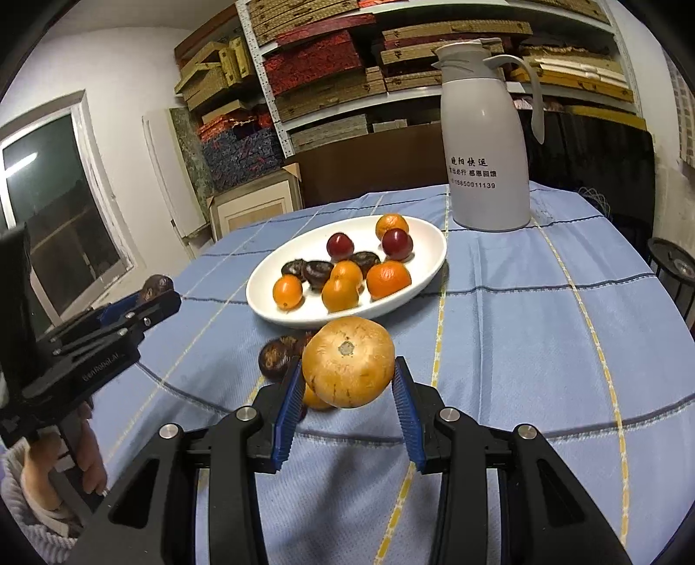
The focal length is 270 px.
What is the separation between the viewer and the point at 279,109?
1.042 metres

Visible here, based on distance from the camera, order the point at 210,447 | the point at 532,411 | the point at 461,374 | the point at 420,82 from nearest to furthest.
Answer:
1. the point at 210,447
2. the point at 532,411
3. the point at 461,374
4. the point at 420,82

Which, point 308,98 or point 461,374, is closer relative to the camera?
point 461,374

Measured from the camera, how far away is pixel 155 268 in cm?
116.6

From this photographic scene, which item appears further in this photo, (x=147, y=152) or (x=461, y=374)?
(x=147, y=152)

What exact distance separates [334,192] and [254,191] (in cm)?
43.8

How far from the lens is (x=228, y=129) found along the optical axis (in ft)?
4.073

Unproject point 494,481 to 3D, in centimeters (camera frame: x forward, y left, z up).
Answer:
(11.5, -8.7, -11.1)

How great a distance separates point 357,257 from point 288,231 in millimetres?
314

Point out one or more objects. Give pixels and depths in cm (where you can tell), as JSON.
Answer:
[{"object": "window", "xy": [57, 183]}, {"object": "desk", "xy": [521, 326], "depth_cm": 20.5}]

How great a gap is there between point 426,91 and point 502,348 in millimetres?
1141

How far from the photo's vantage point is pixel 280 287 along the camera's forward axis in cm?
30.0

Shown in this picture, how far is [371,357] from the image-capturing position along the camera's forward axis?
4.25 inches

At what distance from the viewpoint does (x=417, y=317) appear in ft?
0.847

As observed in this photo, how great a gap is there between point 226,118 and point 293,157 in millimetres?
617

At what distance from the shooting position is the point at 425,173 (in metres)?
1.045

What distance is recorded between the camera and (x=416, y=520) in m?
0.110

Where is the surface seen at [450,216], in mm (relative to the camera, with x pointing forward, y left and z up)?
(440, -180, 143)
